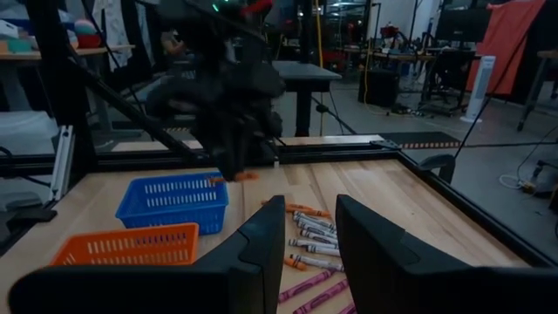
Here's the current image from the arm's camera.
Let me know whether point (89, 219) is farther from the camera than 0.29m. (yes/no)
Yes
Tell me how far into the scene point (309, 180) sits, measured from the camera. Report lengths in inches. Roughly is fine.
24
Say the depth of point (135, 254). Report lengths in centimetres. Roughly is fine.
36
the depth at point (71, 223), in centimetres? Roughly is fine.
45
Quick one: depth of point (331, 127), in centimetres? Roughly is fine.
331
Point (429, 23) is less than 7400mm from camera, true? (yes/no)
Yes
